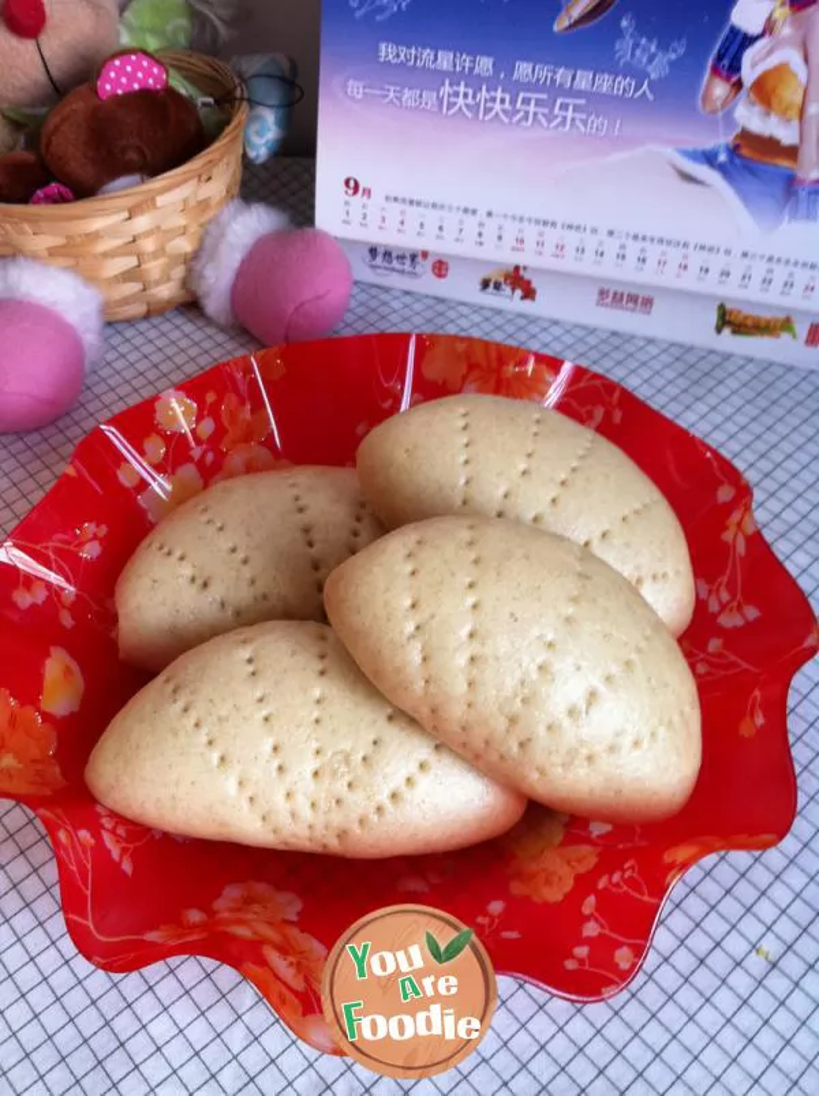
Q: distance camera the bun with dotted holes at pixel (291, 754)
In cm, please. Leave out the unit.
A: 42.8
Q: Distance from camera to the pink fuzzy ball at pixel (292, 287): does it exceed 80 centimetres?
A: No.
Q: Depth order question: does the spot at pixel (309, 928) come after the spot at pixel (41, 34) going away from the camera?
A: No.
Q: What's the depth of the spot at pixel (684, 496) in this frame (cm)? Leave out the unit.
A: 51.4
